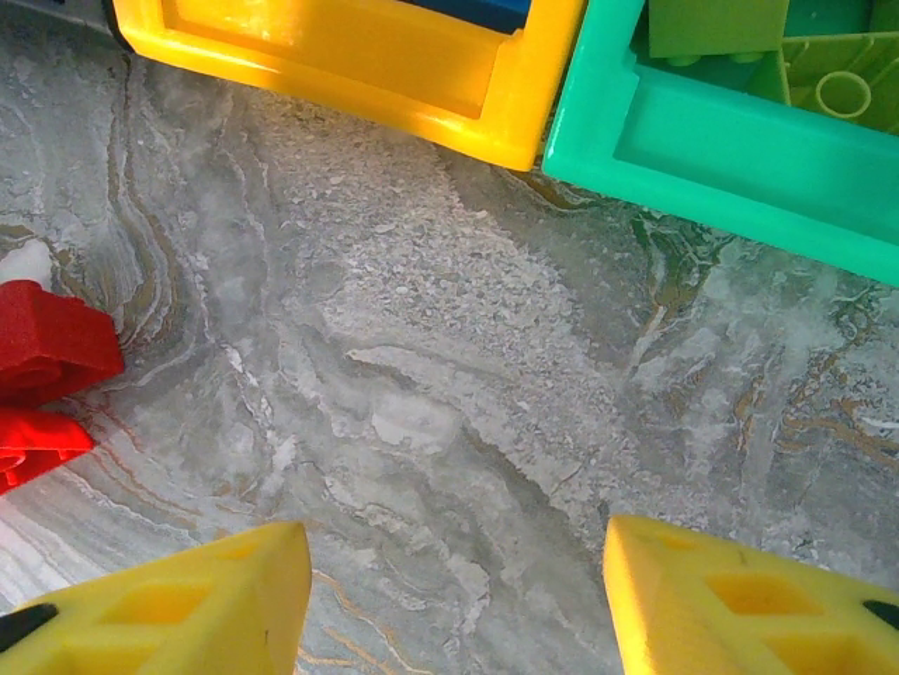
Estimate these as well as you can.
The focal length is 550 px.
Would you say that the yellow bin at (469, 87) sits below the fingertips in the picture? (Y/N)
N.
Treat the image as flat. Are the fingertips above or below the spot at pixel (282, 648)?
The fingertips appear above the spot at pixel (282, 648) in the image.
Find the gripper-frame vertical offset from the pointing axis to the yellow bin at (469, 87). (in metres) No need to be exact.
Move the gripper 0.07 m up.
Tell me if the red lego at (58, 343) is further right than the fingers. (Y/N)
N
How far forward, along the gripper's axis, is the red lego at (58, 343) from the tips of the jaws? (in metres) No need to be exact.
Looks like 0.06 m.
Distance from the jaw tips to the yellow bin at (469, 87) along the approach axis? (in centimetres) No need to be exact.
7 cm from the fingertips.
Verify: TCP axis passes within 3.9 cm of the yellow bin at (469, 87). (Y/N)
N
